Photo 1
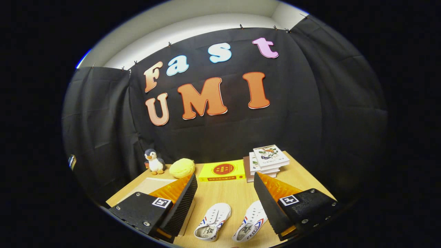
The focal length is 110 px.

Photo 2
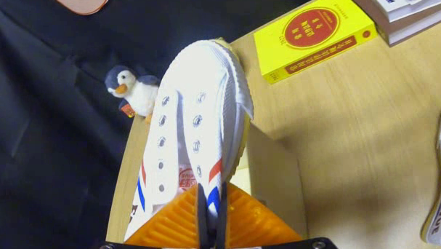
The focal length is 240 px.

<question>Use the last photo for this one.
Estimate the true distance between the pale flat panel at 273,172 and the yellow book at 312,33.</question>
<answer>0.351 m.</answer>
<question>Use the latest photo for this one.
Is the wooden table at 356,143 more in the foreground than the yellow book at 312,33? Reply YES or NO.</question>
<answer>YES.</answer>
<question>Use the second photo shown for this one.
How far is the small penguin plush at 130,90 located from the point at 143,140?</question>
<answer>0.175 m.</answer>
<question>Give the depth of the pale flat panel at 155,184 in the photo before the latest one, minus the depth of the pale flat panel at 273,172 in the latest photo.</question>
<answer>0.092 m.</answer>
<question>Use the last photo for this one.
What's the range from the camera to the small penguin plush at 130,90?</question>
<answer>0.646 m.</answer>
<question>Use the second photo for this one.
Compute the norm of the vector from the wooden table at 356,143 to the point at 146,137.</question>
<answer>0.567 m.</answer>
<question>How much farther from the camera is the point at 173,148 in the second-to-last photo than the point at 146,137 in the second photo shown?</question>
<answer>0.240 m.</answer>
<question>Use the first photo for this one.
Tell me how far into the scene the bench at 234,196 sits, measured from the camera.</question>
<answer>0.400 m.</answer>
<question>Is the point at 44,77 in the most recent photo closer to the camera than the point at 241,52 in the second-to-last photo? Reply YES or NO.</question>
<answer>NO.</answer>
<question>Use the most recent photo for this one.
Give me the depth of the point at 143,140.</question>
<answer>0.696 m.</answer>
